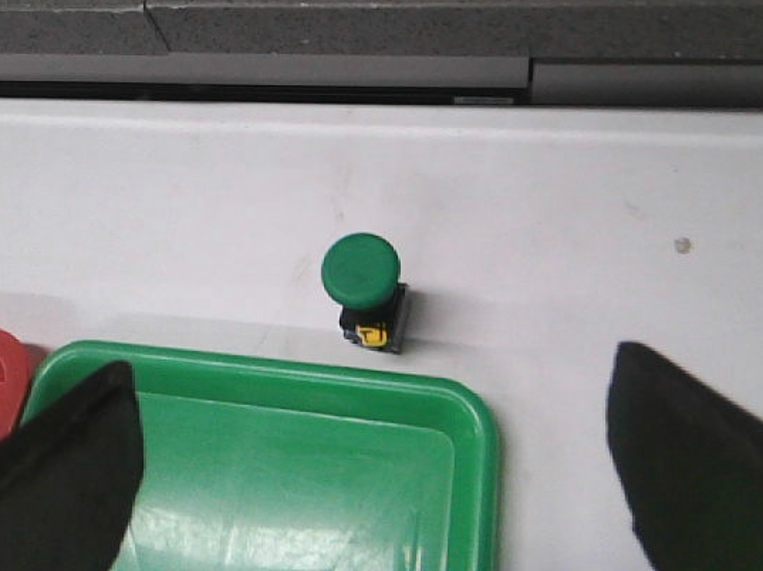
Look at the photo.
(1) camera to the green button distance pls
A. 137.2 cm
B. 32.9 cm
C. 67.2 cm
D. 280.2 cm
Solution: B.
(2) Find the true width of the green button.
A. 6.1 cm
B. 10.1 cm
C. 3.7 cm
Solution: C.
